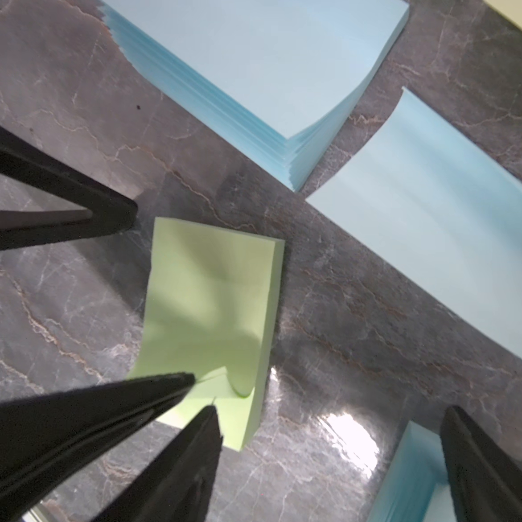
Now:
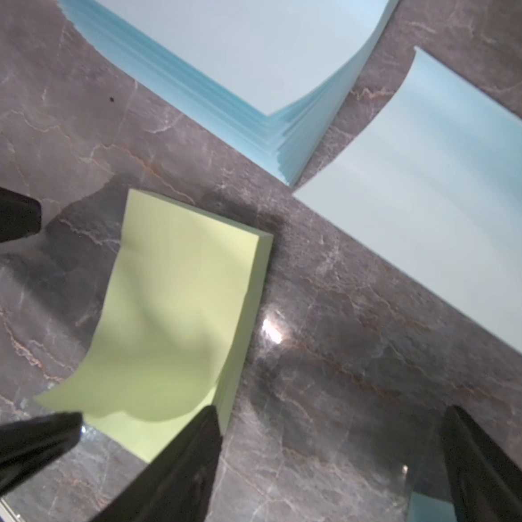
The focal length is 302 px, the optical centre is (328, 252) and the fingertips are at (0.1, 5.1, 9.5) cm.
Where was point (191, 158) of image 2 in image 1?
[209, 163]
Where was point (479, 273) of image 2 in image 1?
[448, 271]
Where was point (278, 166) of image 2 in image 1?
[289, 177]
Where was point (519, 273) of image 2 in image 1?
[479, 273]
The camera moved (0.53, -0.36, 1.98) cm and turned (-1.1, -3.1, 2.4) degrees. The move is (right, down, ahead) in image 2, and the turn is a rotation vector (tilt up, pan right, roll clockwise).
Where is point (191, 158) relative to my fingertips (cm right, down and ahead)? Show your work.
Same point in image 1: (209, 163)
Lens distortion: small
Without the rotation = (209, 163) rotated by (1.1, 3.1, -2.4) degrees = (223, 163)
Shift in x = 223 - 191 = 32 px
Pixels from centre = 223 - 328 = -105 px
Depth = (focal length · move right - pixels from centre · move ahead) / shift = (302 · 0.53 - (-105) · 1.98) / 32 = (160.06 - (-207.9)) / 32 = 367.96 / 32 = 11.5 cm
Right of the camera ≈ -5.2 cm
Down from the camera ≈ -3.4 cm
From the fingertips = (right, down, depth) - fingertips = (-5.2, -3.4, 11.5) - (0.1, 5.1, 9.5) = (-5.3, -8.5, 2.0) cm
Would the fingertips close on that exact spot? no
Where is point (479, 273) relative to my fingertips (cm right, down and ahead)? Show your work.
Same point in image 1: (448, 271)
Lens distortion: small
Without the rotation = (448, 271) rotated by (1.1, 3.1, -2.4) degrees = (468, 260)
Shift in y = 260 - 273 = -13 px
Pixels from centre = 260 - 252 = 8 px
Depth = (focal length · move down - pixels from centre · move ahead) / shift = (302 · (-0.36) - 8 · 1.98) / (-13) = (-108.72 - 15.84) / (-13) = -124.56 / (-13) = 9.6 cm
Right of the camera = (x - centre x) · depth / focal length = (479 - 328) · 9.6 / 302 = 4.8 cm
Down from the camera = (y - centre y) · depth / focal length = (273 - 252) · 9.6 / 302 = 0.7 cm
From the fingertips = (right, down, depth) - fingertips = (4.8, 0.7, 9.6) - (0.1, 5.1, 9.5) = (4.7, -4.4, 0.1) cm
Would the fingertips close on that exact spot? no
